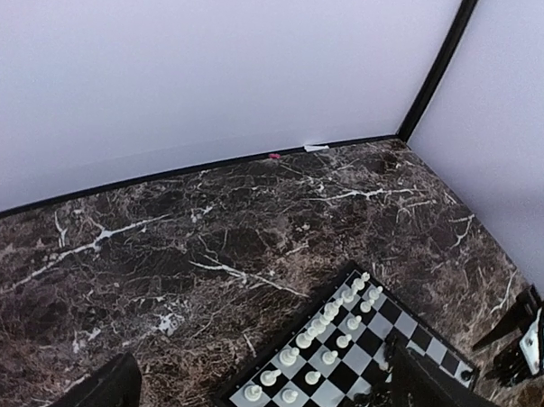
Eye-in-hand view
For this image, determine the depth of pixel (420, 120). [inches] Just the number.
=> 32.0
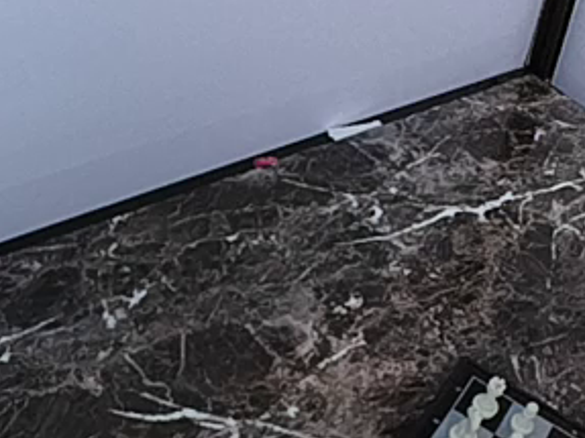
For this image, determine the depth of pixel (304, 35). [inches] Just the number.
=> 24.4
